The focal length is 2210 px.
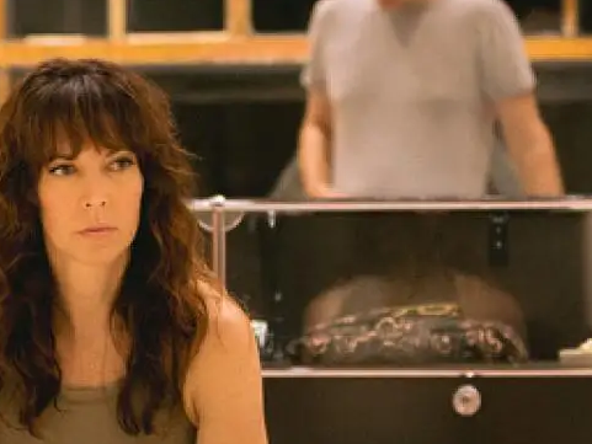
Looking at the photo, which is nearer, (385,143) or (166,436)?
(166,436)

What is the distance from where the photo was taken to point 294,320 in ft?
14.5

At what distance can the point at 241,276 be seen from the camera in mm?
4416

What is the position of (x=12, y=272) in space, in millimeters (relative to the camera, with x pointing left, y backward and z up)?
(382, -2970, -68)

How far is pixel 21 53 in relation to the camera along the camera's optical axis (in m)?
6.50

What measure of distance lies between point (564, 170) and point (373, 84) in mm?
1622

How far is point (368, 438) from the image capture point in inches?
173

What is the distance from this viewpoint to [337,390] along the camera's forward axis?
4.40 m

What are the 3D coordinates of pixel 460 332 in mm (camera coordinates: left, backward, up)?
(-328, -4439, -221)

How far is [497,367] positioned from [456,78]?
88 centimetres

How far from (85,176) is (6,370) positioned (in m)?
0.27

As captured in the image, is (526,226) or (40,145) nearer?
(40,145)

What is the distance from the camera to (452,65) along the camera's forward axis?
5040 mm

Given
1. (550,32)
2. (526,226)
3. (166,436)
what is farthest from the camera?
(550,32)

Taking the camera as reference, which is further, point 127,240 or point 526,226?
point 526,226

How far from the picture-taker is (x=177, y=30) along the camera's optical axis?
21.3 ft

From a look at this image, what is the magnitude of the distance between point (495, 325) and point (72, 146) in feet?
5.72

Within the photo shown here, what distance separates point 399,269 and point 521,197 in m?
0.28

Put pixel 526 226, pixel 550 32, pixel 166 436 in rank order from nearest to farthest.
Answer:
pixel 166 436
pixel 526 226
pixel 550 32

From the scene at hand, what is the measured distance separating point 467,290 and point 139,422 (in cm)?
169

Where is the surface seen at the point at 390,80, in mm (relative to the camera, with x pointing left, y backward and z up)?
(-214, -5050, 321)

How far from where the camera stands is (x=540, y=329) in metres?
4.46

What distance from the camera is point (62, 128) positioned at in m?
2.89
